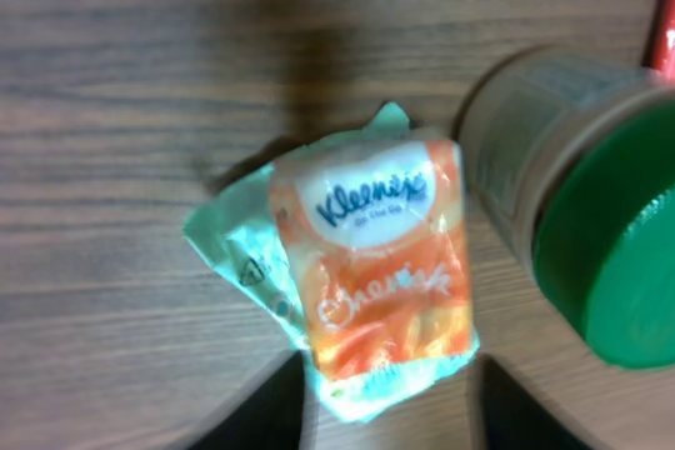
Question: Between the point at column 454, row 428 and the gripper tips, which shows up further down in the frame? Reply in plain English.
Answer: The point at column 454, row 428 is further down in the frame.

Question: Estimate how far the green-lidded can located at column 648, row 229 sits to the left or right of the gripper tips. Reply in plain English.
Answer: Roughly 2 inches to the right.

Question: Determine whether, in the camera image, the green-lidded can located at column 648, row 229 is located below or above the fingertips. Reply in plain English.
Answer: The green-lidded can located at column 648, row 229 appears above the fingertips in the camera image.

